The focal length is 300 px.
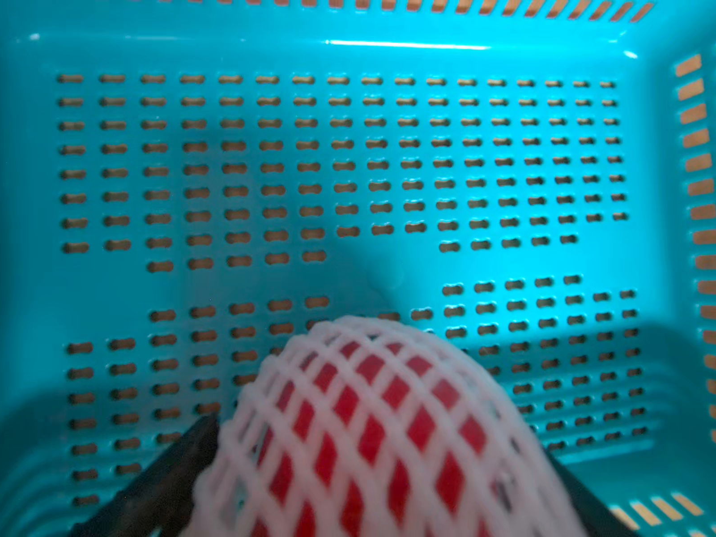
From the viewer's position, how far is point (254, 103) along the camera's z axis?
0.125 meters

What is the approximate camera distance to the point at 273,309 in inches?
5.02

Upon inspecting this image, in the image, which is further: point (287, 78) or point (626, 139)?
point (626, 139)

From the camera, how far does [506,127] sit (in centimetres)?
14.1

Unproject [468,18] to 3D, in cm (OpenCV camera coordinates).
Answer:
(4.8, -10.3, 12.9)

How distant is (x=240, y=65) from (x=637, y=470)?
247 mm

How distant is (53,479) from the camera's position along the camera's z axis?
0.370 feet

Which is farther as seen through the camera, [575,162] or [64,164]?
[575,162]

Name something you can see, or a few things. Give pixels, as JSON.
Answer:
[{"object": "white foam net", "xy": [369, 419]}]

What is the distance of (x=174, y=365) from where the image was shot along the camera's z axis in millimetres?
121

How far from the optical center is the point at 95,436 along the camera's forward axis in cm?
11.6

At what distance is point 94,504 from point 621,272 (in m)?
0.246

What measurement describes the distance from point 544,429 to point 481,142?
0.129 meters

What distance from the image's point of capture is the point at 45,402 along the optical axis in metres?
0.113

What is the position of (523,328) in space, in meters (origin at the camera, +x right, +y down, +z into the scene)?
(0.078, 0.026, 0.143)

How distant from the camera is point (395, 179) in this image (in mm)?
134
